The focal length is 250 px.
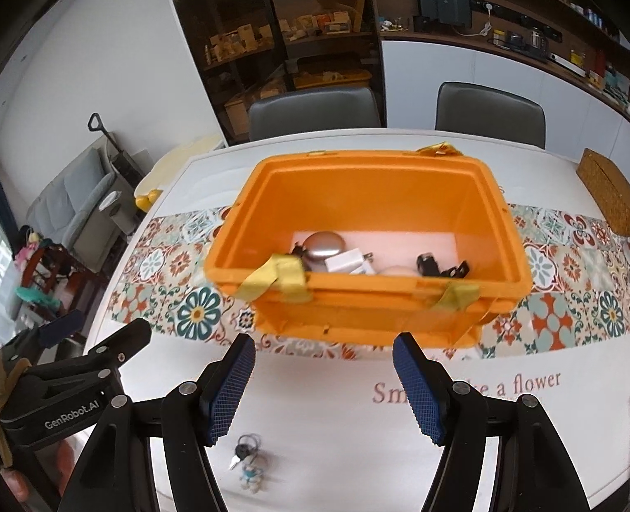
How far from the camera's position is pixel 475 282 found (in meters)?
0.160

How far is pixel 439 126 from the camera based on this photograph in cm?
59.1

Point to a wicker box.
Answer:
(613, 194)

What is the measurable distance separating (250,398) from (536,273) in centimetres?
46.3

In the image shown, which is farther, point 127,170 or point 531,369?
point 127,170

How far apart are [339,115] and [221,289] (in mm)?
596

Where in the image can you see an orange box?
(374, 314)

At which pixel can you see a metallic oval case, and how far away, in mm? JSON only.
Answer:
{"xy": [324, 245], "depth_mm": 353}

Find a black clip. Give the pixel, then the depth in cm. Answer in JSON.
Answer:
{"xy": [434, 266], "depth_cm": 29.6}

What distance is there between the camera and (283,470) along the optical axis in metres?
0.215

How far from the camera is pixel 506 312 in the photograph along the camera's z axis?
6.71 inches

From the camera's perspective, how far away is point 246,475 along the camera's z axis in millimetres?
199

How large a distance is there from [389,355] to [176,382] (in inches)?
12.01

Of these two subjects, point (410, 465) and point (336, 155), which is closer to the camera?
point (410, 465)

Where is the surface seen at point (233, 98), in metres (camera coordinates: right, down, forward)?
(-0.451, -0.871, 1.157)

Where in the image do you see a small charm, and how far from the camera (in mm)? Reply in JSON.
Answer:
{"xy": [248, 463], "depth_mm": 206}

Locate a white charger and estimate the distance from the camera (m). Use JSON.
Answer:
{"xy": [347, 262], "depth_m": 0.315}

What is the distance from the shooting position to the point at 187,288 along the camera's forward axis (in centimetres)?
40.6

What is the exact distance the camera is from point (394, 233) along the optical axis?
37.2 cm

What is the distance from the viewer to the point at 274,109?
64.9 centimetres

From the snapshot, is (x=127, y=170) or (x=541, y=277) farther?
(x=127, y=170)

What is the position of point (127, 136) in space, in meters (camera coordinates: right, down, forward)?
(-1.506, -0.981, 1.464)

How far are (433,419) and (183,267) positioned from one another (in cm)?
47.6
